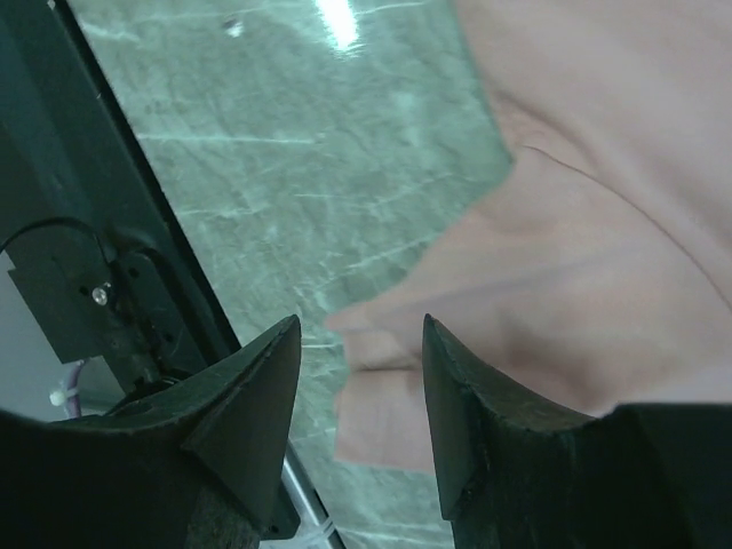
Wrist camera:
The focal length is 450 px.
What distance lies between the cloth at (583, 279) and the tips of the gripper? Report lengths in inches.
Answer: 4.1 inches
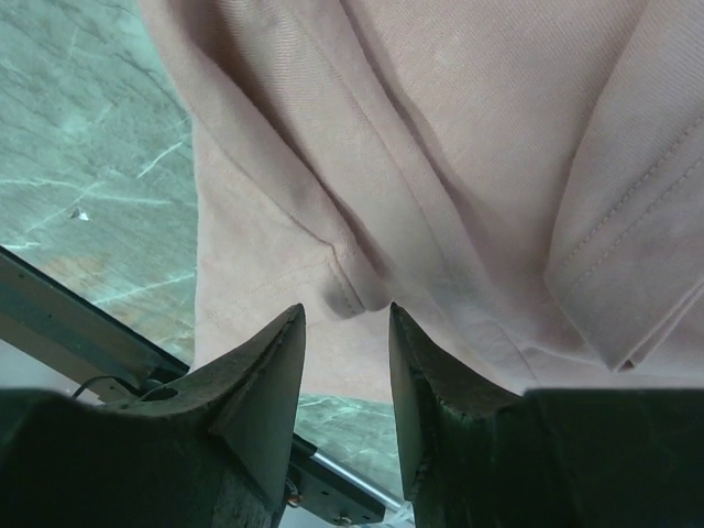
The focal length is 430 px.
What distance lies between the cloth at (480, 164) and the tips of the gripper? Report lengths in inches.
Answer: 2.6 inches
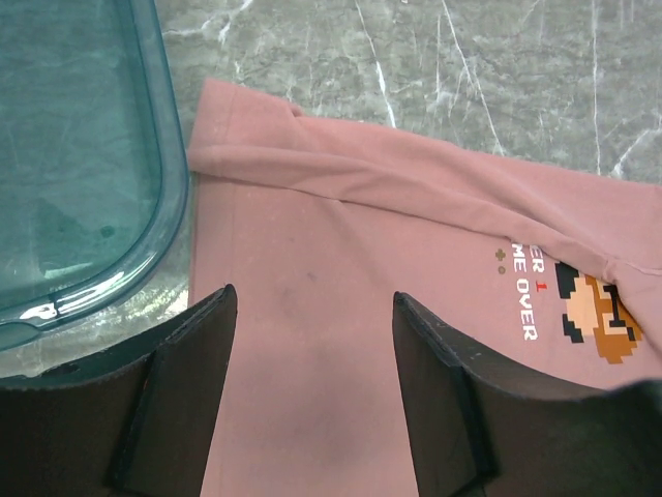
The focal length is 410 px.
What distance lies between the t-shirt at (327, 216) and the tips of the gripper? Report lengths in inches.
Answer: 7.4 inches
